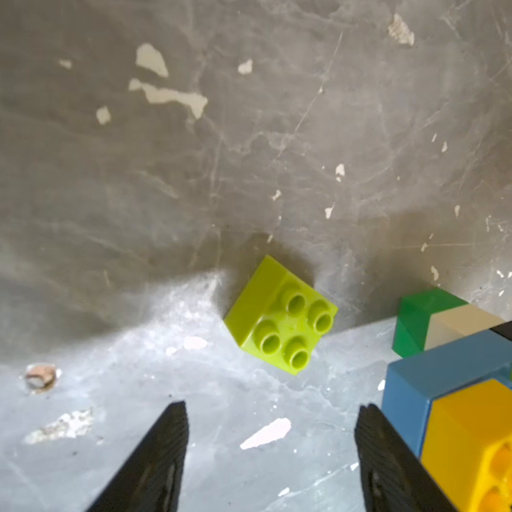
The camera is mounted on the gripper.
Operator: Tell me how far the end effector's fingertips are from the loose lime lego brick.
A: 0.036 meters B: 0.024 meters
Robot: A: 0.036 meters
